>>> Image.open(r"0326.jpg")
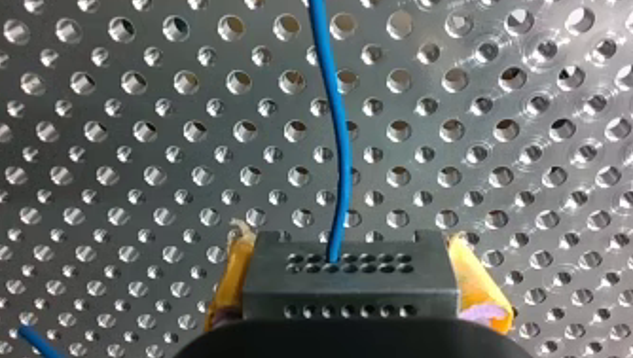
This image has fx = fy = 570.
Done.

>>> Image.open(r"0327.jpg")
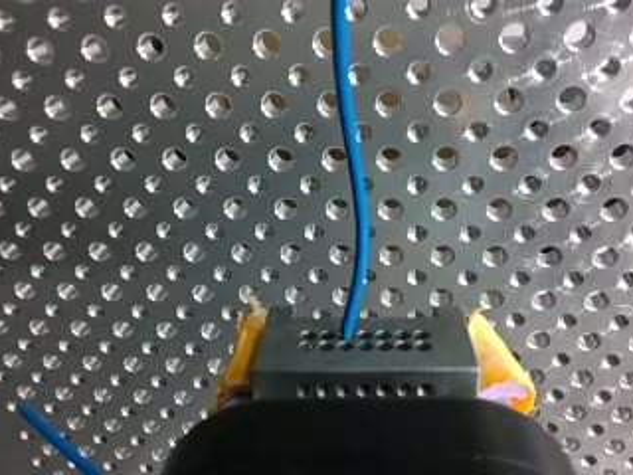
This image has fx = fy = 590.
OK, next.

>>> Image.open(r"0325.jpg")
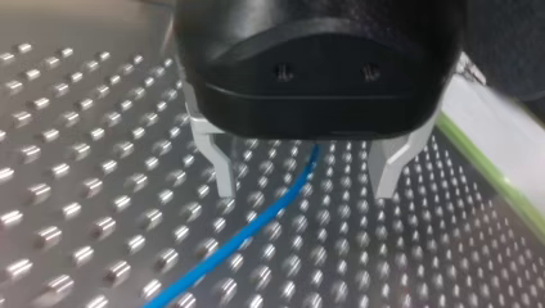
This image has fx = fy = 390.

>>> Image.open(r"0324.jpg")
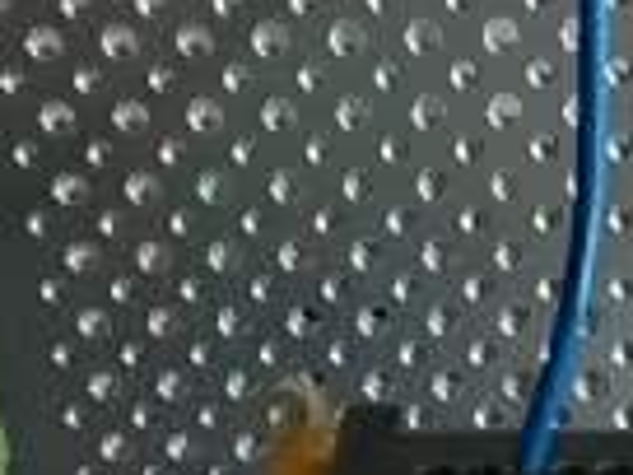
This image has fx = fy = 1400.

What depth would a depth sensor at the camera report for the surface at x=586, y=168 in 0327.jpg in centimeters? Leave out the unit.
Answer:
20.5
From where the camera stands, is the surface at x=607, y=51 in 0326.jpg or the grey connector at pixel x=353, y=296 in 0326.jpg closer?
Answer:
grey connector at pixel x=353, y=296 in 0326.jpg
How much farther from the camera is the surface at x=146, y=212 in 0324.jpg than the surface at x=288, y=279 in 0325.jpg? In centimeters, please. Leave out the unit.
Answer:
20.8
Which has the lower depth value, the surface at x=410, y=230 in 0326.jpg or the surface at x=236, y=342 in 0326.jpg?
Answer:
surface at x=236, y=342 in 0326.jpg
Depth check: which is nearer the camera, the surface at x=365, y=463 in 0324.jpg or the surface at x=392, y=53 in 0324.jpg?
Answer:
surface at x=365, y=463 in 0324.jpg
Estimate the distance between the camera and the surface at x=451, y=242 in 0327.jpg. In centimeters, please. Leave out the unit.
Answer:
22.7
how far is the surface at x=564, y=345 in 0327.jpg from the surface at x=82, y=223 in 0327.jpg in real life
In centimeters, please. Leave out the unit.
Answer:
20.4
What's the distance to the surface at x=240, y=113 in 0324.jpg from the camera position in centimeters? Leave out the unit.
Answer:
37.9
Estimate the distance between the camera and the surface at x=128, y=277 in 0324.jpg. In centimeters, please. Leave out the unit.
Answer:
40.4
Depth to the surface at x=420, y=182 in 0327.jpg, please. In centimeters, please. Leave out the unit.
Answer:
22.1
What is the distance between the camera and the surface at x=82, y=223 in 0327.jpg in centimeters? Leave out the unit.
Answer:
24.8
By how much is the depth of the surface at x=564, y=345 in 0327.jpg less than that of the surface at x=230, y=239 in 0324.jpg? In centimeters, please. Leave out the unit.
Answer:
15.2
